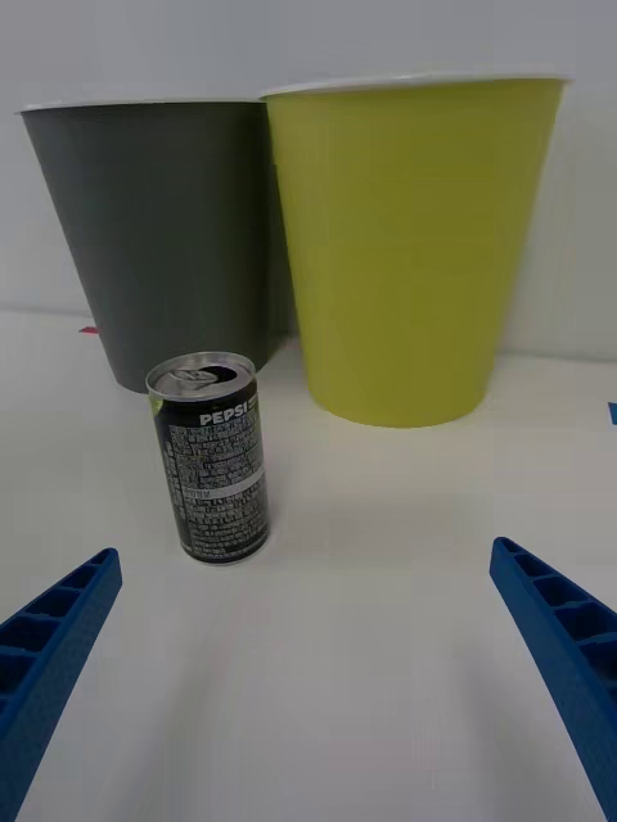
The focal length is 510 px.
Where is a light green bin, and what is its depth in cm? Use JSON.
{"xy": [405, 245], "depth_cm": 31.6}
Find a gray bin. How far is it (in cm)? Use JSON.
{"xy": [167, 238], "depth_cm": 38.0}
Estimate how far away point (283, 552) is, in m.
0.281
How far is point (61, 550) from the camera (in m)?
0.288
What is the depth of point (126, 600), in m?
0.255
